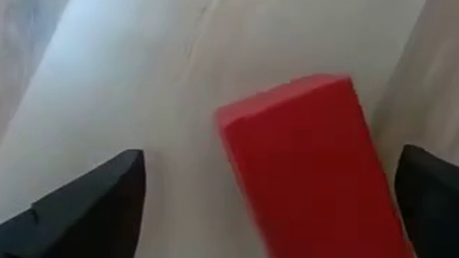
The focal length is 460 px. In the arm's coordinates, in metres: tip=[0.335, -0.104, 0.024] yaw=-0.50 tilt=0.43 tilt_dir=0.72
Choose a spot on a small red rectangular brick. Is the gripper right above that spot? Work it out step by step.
Small red rectangular brick: at (324, 205)
Going straight down, the gripper lands at: (268, 172)
Gap right in the picture ~ 0.009 m
Gap up in the picture ~ -0.006 m
Picture right, in the arm's axes = (cos(yaw), sin(yaw)) = (cos(-0.50), sin(-0.50)) = (0.878, -0.479)
Picture up, in the arm's axes = (-sin(yaw), cos(yaw)) = (0.479, 0.878)
Move = gap right * picture right + gap up * picture up = 0.009 * (0.878, -0.479) + (-0.006) * (0.479, 0.878) = (0.005, -0.010) m
Target = tip + move = (0.335, -0.104) + (0.005, -0.010) = (0.340, -0.114) m
Distance to move = sqrt(0.005**2 + (-0.010)**2) = 0.011 m
Lined up (within 0.02 m)? 0.011 < 0.02, so yes
